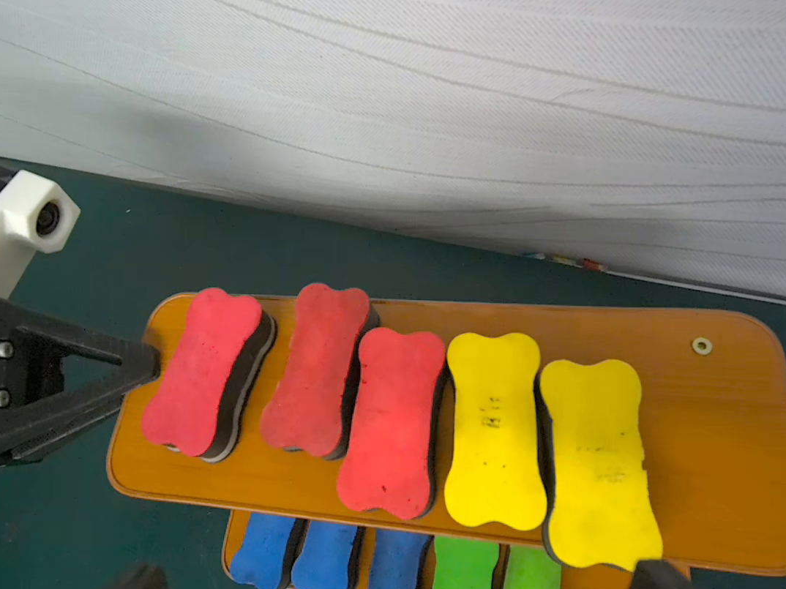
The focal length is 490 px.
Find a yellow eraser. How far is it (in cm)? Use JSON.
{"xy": [495, 490], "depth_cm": 17.8}
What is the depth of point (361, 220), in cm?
45.3
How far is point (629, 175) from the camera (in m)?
0.326
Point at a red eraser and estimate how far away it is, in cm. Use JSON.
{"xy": [383, 478], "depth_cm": 19.0}
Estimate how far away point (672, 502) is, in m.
0.181
